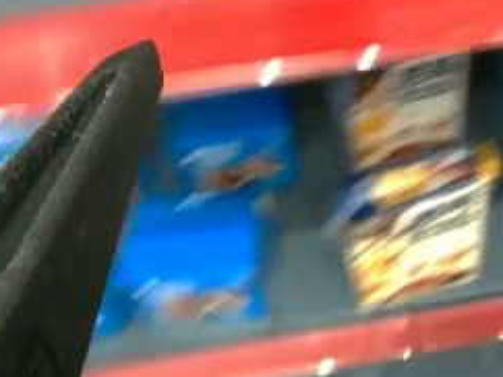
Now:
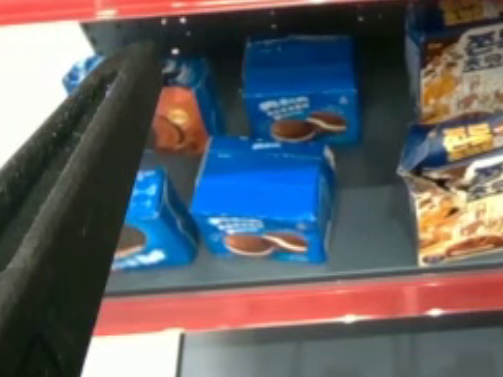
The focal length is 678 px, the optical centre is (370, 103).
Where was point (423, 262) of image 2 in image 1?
[366, 309]
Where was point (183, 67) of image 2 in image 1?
hidden
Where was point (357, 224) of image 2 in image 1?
[301, 271]
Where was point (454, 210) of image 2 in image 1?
[397, 254]
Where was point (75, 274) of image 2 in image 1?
on the gripper
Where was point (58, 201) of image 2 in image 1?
on the gripper
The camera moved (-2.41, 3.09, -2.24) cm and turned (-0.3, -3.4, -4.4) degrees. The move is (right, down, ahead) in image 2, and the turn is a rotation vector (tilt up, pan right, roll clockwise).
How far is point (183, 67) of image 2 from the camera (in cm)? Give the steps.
Match in image 1: hidden, so can't triangulate
Estimated depth: about 64.2 cm
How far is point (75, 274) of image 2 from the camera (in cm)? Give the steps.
Match in image 1: it moves with the camera, so can't triangulate
Estimated depth: about 9.1 cm
